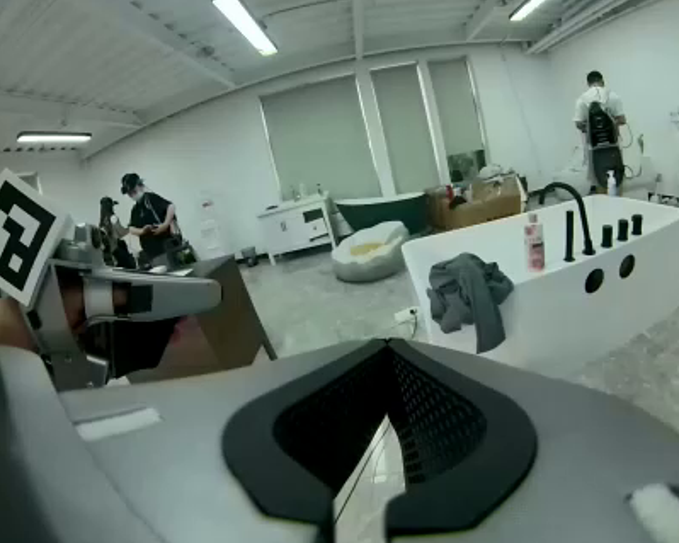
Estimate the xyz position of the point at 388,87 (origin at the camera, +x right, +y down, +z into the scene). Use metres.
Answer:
(0.649, -2.731, 3.169)

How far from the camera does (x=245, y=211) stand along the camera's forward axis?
3.940 meters

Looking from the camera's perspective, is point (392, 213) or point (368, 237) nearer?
point (368, 237)

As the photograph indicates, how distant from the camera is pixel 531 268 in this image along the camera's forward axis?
0.728m

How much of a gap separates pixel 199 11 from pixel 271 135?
6.865 feet

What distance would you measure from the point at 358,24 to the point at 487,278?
118.91 inches

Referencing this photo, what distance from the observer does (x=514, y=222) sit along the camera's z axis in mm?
1214

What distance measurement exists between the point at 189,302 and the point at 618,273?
127.0 cm

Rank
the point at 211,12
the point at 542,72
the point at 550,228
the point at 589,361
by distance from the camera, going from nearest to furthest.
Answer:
the point at 589,361
the point at 550,228
the point at 211,12
the point at 542,72

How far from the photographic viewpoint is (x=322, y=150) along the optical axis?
11.881 feet

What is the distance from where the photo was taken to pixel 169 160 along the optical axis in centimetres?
380.5

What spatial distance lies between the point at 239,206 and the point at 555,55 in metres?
5.588

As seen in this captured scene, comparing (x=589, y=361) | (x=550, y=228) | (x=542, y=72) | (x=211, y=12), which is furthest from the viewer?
(x=542, y=72)

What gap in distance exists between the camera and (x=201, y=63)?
7.770 ft

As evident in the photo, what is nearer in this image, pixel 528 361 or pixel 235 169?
pixel 528 361

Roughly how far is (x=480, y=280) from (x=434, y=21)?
12.160ft

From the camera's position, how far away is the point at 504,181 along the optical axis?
85.93 inches

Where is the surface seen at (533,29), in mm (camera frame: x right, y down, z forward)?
(2817, -3585, 2065)

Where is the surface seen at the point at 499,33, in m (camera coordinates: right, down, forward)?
(2.227, -3.443, 2.252)

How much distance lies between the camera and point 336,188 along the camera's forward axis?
378.7cm

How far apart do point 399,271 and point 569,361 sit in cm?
168.7

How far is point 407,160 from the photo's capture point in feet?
11.575

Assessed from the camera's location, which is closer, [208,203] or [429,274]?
[429,274]
